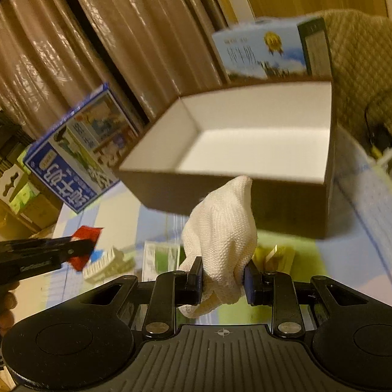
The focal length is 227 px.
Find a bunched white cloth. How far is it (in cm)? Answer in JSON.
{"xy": [224, 232], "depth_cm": 12.5}
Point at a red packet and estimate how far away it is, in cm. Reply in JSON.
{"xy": [85, 235], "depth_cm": 24.1}
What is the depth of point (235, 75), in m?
0.56
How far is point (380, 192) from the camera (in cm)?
28.5
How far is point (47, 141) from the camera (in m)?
0.39
